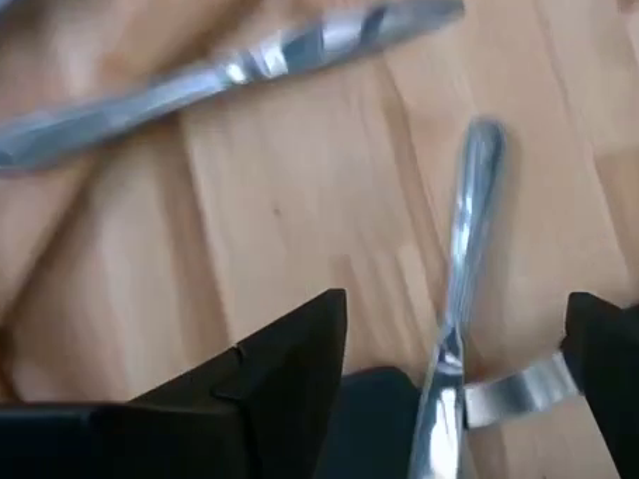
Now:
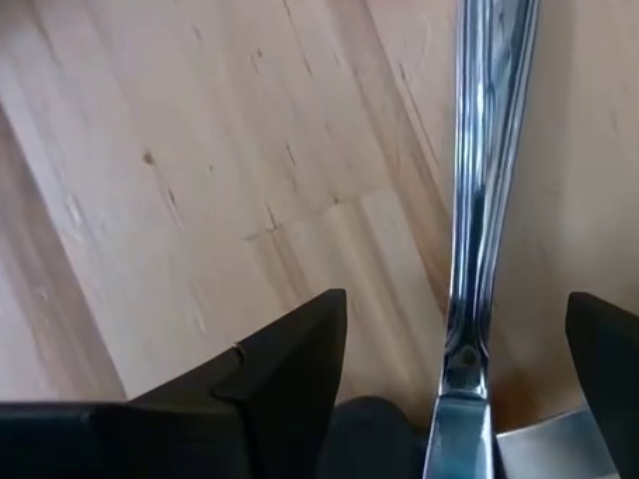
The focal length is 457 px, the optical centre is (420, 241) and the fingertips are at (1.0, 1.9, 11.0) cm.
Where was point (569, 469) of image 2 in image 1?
[500, 412]
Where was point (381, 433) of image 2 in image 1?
[389, 390]
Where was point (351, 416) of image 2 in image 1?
[368, 379]
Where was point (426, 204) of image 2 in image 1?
[434, 258]
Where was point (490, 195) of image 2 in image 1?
[472, 256]
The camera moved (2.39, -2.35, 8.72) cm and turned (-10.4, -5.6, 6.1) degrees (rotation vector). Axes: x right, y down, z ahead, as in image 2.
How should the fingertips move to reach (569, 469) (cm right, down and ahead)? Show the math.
In image 1: (500, 412)
Lens distortion: small
With the camera's turn undone = (500, 412) rotated by (10.4, 5.6, -6.1) degrees = (555, 314)
Disparity in y = 314 - 469 = -155 px
Pixels from centre = 314 - 241 = 73 px
Depth = (focal length * move down - pixels from centre * move ahead) / disparity = (457 * (-2.35) - 73 * 8.72) / (-155) = (-1073.95 - 636.56) / (-155) = -1710.51 / (-155) = 11.0 cm
Right of the camera = (x - centre x) * depth / focal length = (569 - 420) * 11.0 / 457 = 3.6 cm
Down from the camera = (y - centre y) * depth / focal length = (469 - 241) * 11.0 / 457 = 5.5 cm
From the fingertips = (right, down, depth) - fingertips = (3.6, 5.5, 11.0) - (1.0, 1.9, 11.0) = (2.6, 3.6, 0.0) cm
Between the fingers? no
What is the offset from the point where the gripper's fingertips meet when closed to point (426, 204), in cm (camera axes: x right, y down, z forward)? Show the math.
In image 1: (434, 258)
Lens distortion: small
With the camera's turn undone = (434, 258) rotated by (10.4, 5.6, -6.1) degrees = (477, 170)
Disparity in x = 477 - 426 = 51 px
Pixels from centre = 477 - 420 = 57 px
Depth = (focal length * move right - pixels from centre * move ahead) / disparity = (457 * 2.39 - 57 * 8.72) / 51 = (1092.23 - 497.04) / 51 = 595.19 / 51 = 11.7 cm
Right of the camera = (x - centre x) * depth / focal length = (426 - 420) * 11.7 / 457 = 0.2 cm
Down from the camera = (y - centre y) * depth / focal length = (204 - 241) * 11.7 / 457 = -0.9 cm
From the fingertips = (right, down, depth) - fingertips = (0.2, -0.9, 11.7) - (1.0, 1.9, 11.0) = (-0.8, -2.8, 0.7) cm
Between the fingers? no
